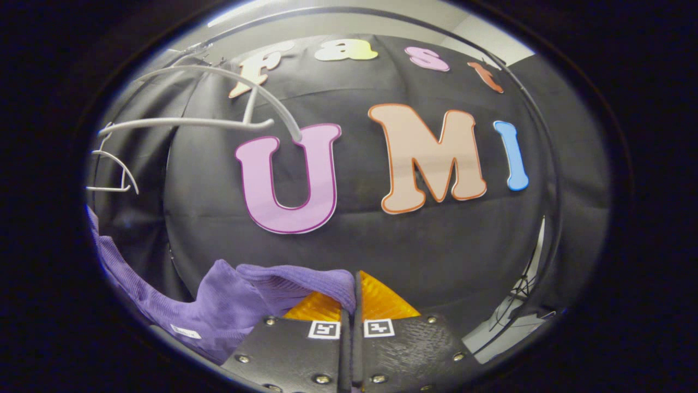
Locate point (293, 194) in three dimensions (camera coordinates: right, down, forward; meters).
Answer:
(-0.137, -0.017, 0.409)

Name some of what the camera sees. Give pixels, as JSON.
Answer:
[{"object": "purple garment", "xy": [234, 300]}]

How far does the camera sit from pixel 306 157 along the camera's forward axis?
39.9cm

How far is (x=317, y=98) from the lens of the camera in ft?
1.309

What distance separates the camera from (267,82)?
0.407 meters

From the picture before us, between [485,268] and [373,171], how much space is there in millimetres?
509

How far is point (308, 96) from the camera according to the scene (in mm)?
400

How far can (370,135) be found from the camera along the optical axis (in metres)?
0.393

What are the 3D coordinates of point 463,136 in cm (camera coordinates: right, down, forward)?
(32.8, -21.1, 39.7)

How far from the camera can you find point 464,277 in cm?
40.0

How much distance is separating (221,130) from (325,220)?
1.571 ft

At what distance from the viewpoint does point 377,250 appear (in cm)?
40.1

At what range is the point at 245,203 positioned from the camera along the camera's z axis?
40.6 cm

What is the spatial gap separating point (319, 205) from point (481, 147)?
0.519 m

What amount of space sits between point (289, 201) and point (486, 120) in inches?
28.18
